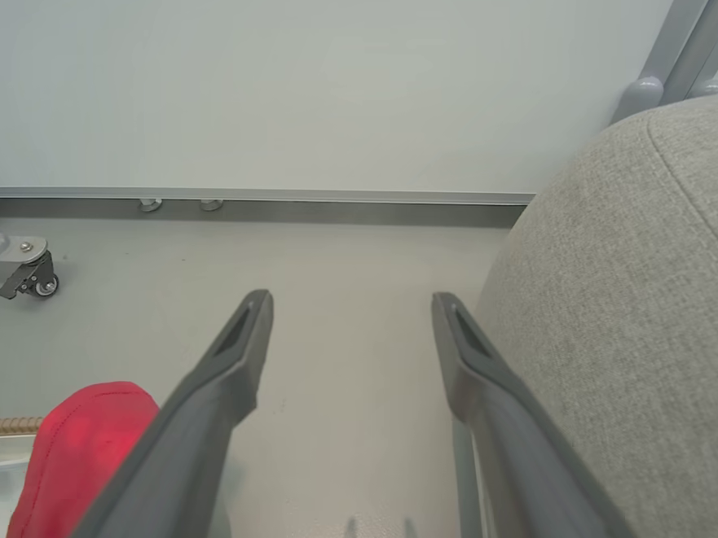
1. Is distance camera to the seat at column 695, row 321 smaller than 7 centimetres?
no
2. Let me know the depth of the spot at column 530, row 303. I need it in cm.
about 21.8 centimetres
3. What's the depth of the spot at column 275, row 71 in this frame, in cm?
about 43.4 centimetres
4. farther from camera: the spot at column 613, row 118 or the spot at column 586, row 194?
the spot at column 613, row 118
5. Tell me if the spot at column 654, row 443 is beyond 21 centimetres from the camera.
no
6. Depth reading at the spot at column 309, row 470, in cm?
about 39.1 centimetres
